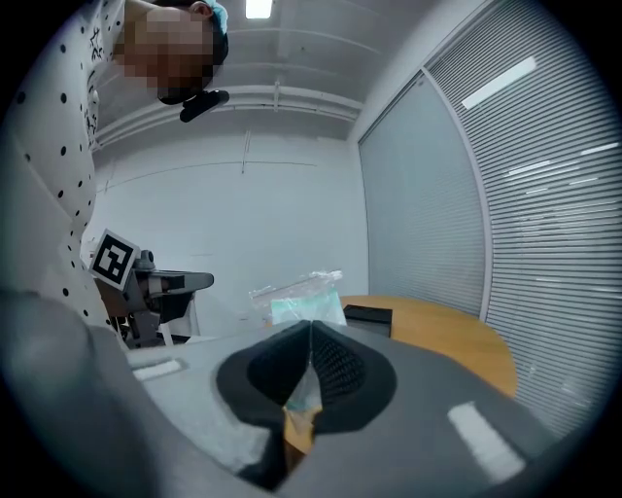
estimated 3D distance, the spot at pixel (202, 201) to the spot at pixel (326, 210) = 142 cm
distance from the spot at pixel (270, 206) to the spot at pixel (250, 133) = 105 cm
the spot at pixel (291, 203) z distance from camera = 161 cm
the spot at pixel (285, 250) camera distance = 159 cm
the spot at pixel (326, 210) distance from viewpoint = 170 cm
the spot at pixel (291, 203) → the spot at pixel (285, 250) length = 53 cm
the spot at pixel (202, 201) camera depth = 137 cm
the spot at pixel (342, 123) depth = 144 cm
